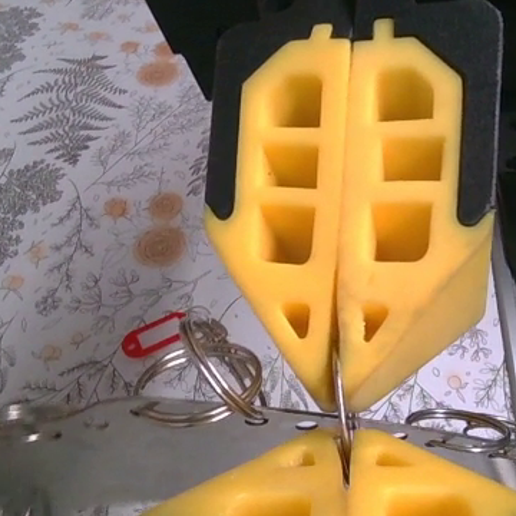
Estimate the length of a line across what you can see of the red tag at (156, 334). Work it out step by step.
True span ≈ 3.9 cm
Opposite edges: (123, 350), (177, 325)
Span in the image = √((177 - 123)² + (350 - 325)²) = 60 px
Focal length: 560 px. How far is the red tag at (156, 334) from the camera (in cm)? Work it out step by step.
Distance from the camera = focal length · true span / span in the image = 560 · 3.9 / 60 = 36.4 cm
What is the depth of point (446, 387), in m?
0.369
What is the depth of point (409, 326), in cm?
9.0
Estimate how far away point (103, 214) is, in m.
0.443
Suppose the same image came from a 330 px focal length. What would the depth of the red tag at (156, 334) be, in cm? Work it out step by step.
Distance from the camera = focal length · true span / span in the image = 330 · 3.9 / 60 = 21.4 cm
